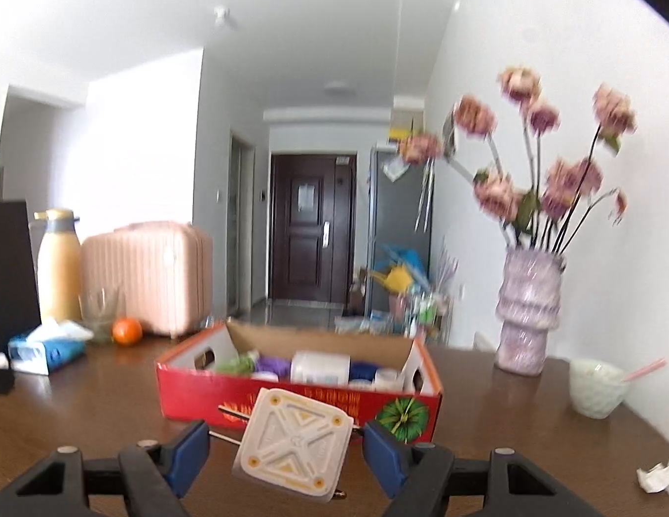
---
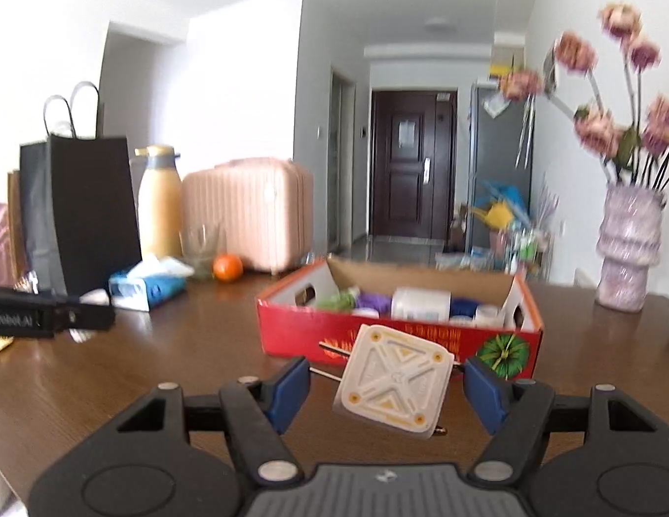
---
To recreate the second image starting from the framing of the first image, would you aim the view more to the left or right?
Left

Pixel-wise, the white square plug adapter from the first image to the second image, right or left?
Right

